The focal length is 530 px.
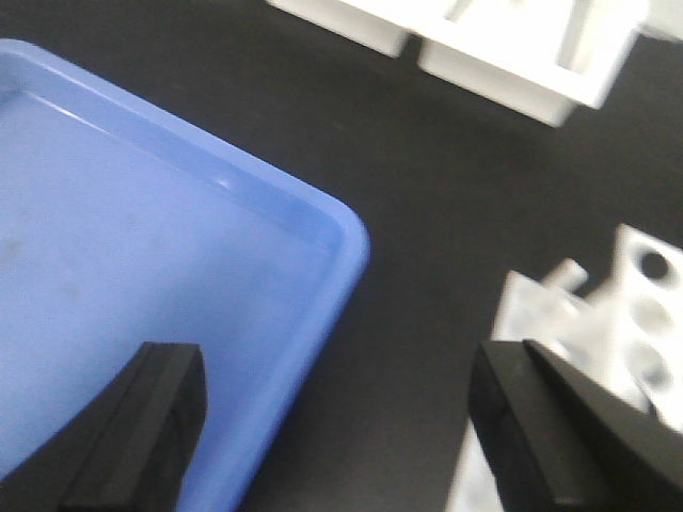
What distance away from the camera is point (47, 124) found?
1.320 feet

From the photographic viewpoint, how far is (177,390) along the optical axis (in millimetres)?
93

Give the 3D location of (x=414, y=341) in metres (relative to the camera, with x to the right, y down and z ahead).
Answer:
(0.049, 0.069, 0.362)

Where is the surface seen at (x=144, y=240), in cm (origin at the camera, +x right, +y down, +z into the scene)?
(-13.7, 0.0, 36.7)

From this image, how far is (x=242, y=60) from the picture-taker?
469mm

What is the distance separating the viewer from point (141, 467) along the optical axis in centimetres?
7.5

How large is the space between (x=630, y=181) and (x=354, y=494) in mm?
351

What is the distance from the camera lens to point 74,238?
360mm

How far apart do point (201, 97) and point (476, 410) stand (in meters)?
0.39

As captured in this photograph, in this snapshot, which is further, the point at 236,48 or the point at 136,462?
the point at 236,48

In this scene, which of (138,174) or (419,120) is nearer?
(138,174)

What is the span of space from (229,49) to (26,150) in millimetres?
187

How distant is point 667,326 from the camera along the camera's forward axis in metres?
0.28

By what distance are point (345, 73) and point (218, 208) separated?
0.18 m

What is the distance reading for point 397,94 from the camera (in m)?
0.48

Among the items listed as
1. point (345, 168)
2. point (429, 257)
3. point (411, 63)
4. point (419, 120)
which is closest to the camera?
point (429, 257)

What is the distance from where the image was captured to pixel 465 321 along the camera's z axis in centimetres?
37.5

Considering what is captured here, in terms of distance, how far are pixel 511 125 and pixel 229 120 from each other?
0.814 feet

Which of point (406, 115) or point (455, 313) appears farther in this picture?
point (406, 115)

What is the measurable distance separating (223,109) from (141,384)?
1.230 ft

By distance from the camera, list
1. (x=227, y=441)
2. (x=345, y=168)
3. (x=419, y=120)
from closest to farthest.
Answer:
1. (x=227, y=441)
2. (x=345, y=168)
3. (x=419, y=120)

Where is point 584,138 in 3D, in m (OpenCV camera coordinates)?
(0.219, -0.094, 0.485)

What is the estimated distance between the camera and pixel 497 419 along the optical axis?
0.10m
